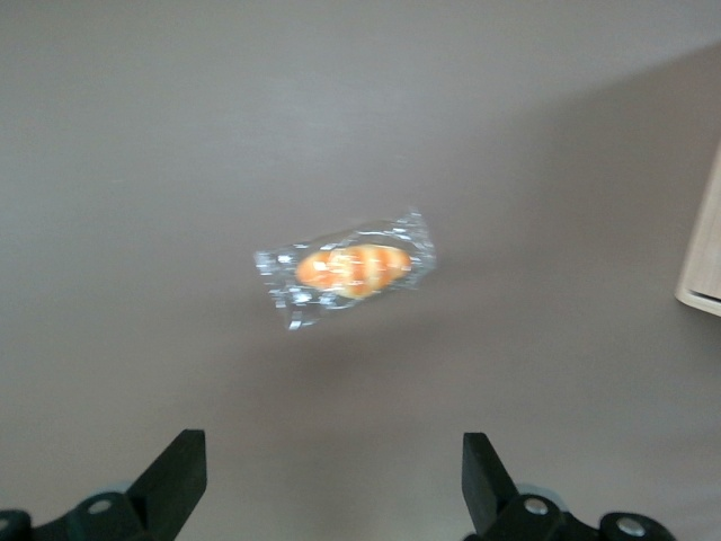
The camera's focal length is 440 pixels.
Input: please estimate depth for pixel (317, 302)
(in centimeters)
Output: 53.2 cm
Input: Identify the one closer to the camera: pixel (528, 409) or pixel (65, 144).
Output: Pixel (65, 144)
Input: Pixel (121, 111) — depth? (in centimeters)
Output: 48.6 cm
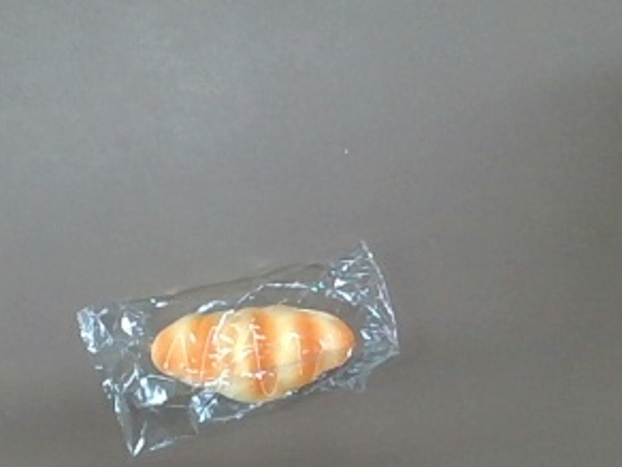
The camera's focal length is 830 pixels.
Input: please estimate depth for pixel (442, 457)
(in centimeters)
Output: 57.3 cm
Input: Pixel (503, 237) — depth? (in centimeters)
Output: 57.8 cm
